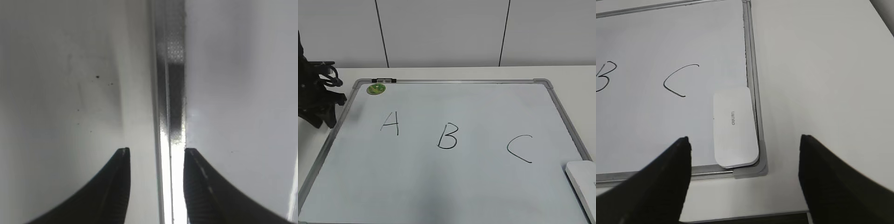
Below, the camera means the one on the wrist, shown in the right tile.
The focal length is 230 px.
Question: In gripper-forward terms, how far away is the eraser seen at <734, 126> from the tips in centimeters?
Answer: 19.5 centimeters.

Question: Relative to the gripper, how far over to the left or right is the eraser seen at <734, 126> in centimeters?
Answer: Left 1.1 centimeters.

